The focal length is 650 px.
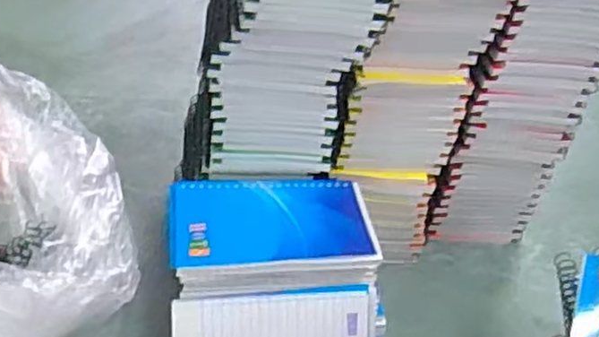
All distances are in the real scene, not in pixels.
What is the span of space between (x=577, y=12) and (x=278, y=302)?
0.296 meters

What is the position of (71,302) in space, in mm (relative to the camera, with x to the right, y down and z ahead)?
(-145, 85, 423)

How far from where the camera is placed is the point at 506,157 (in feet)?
1.794

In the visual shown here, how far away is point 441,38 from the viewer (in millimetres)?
460

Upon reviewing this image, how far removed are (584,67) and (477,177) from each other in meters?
0.125

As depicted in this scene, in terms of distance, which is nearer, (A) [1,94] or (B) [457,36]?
(B) [457,36]

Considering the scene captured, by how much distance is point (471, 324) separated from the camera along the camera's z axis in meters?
0.546

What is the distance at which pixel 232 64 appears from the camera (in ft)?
1.421

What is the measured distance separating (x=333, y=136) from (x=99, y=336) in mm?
228

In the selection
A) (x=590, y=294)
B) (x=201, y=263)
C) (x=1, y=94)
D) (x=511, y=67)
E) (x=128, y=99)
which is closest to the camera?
(x=590, y=294)

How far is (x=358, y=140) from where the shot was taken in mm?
512

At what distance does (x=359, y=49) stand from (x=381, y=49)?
44mm

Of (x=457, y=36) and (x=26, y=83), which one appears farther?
(x=26, y=83)

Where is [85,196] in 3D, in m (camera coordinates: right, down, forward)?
(-0.175, 0.023, 0.541)

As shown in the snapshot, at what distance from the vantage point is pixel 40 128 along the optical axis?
57.8 cm

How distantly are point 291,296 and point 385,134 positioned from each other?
0.489 feet

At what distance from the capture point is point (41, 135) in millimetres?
578

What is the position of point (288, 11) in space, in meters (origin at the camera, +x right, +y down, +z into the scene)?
(-0.006, -0.098, 0.403)

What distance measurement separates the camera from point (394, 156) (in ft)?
1.719

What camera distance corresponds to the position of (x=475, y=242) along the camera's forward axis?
1.983ft

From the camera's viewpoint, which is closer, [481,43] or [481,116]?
[481,43]

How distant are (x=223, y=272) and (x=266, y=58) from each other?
0.142 m

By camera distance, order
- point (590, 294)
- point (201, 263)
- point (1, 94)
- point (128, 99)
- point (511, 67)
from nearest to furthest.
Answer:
point (590, 294), point (201, 263), point (511, 67), point (1, 94), point (128, 99)
